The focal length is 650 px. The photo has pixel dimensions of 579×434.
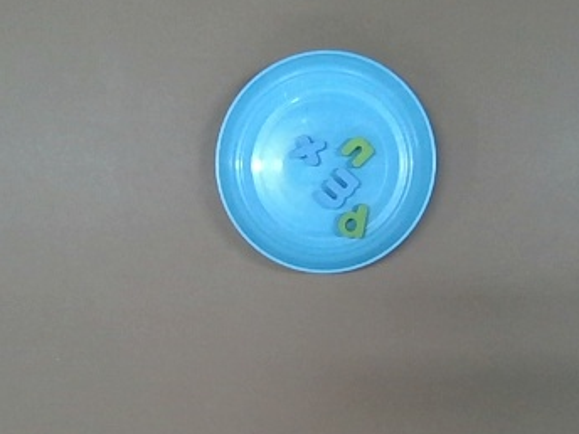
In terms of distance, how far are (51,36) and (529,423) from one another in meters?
0.591

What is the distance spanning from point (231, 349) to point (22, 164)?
0.269 m

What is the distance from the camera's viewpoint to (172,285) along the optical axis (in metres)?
0.628

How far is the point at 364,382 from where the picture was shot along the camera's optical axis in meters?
0.627

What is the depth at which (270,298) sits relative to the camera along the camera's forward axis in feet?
2.059

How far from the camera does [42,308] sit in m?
0.630

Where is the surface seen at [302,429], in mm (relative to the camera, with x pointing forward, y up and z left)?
(628, -211, -12)

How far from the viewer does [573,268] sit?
62.5cm

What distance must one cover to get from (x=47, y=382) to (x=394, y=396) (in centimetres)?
34.5

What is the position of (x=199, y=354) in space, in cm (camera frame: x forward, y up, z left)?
(62.9, -13.5, 8.9)

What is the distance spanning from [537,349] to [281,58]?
0.370 m

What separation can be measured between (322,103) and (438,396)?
0.990 feet

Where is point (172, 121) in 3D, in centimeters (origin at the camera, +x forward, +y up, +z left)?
(62.8, 8.8, 11.1)

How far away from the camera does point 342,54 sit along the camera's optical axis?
604mm

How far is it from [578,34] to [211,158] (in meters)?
0.357

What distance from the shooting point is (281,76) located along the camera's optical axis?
2.005 feet

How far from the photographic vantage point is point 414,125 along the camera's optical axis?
60.8cm

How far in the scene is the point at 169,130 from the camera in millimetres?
628
